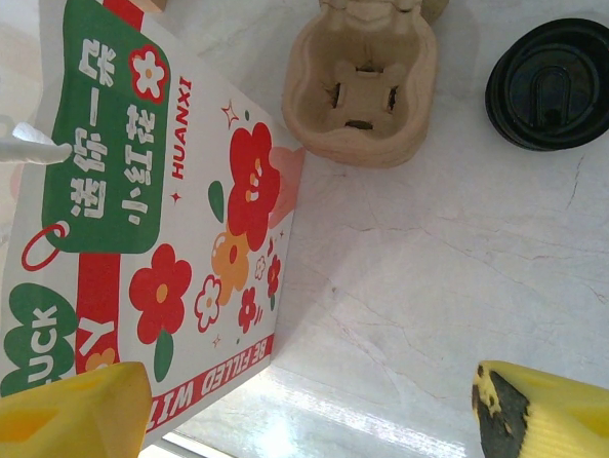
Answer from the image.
Operator: Length of the straight line joining the spot at (455, 25) and the cardboard cup carrier seen at (360, 85)? (in millimeters) Roughly is fine.
Robot: 114 mm
Operator: In terms of depth, which comes first from the camera: the cardboard cup carrier seen at (360, 85) or the spot at (144, 187)?
Robot: The spot at (144, 187)
Operator: What is the depth value of the round black lid seen at (559, 83)? (in millimeters) Roughly is fine.
Robot: 303 mm
Operator: Please tell me whether the spot at (96, 422) or the spot at (400, 89) is farther from the camera.
Robot: The spot at (400, 89)
Operator: please estimate depth for the spot at (226, 242)
(in millimeters) Roughly is fine.
Robot: 253 mm
Operator: How far from the camera would you say the spot at (461, 271) is? (in millimeters) Roughly is fine.
Robot: 336 mm
Operator: Estimate the distance from the camera to the spot at (455, 25). (in millimeters) Roughly is fine.
Robot: 355 mm
Operator: Is the spot at (255, 397) less than 200 mm out from the lens? True or false?
Robot: False
